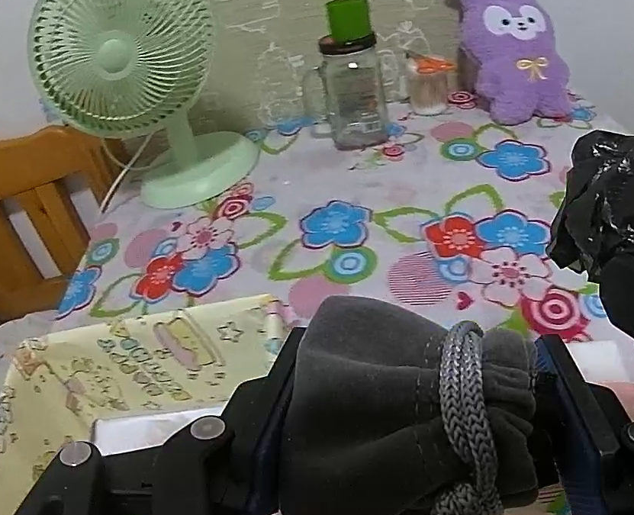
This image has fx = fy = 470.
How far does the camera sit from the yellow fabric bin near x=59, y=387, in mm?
295
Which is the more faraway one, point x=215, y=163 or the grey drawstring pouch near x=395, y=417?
point x=215, y=163
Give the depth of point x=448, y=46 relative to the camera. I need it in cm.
63.7
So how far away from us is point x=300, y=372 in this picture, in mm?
95
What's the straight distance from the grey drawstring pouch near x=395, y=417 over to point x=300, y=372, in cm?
2.2
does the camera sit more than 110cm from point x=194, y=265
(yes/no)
No
